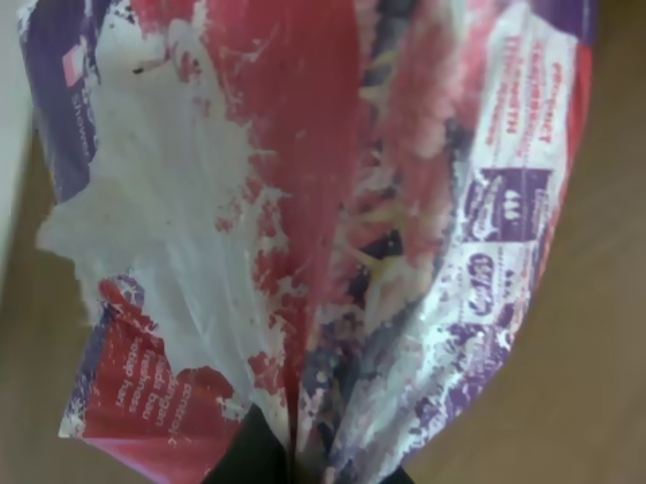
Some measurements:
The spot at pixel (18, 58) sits 28.7cm from the camera.
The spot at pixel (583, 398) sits 19.0cm from the camera.
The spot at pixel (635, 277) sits 18.2cm from the camera.
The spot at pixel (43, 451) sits 32.9cm from the camera.
